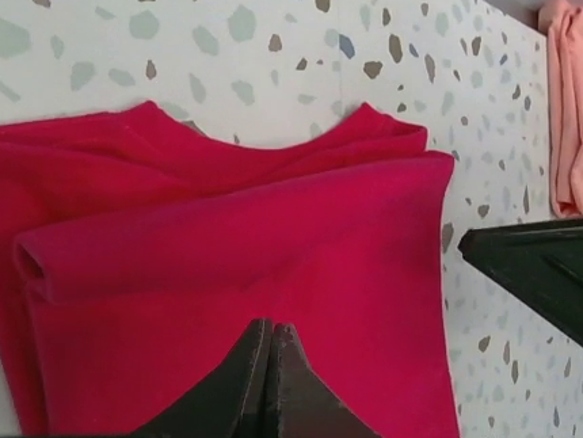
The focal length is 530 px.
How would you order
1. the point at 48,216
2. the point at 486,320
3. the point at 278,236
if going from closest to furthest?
1. the point at 48,216
2. the point at 278,236
3. the point at 486,320

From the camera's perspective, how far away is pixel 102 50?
0.226 meters

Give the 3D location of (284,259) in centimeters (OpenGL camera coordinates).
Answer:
(-0.3, -1.9, -24.9)

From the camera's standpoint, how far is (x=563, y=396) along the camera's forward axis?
515mm

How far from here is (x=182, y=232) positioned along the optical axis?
205 millimetres

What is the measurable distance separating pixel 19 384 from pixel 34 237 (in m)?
0.059

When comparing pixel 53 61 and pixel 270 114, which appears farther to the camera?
pixel 270 114

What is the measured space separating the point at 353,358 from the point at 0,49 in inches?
8.77

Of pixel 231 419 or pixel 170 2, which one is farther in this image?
pixel 170 2

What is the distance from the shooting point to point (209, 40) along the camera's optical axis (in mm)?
262

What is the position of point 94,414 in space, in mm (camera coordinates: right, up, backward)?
(-76, -75, -199)

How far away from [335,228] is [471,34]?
9.95 inches

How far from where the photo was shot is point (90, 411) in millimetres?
198

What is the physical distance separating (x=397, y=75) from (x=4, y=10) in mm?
240

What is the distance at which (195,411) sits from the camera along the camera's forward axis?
83 mm

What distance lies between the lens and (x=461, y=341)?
396 millimetres

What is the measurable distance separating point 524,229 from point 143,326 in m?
0.182

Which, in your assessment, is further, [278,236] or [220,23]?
[220,23]

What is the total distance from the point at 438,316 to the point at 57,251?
0.243 meters

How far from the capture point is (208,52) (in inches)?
10.26

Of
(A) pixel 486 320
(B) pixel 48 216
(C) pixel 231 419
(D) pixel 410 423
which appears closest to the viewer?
(C) pixel 231 419

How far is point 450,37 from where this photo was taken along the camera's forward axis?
0.406 metres

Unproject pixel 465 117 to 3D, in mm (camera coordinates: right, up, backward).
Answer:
(136, 79, -414)
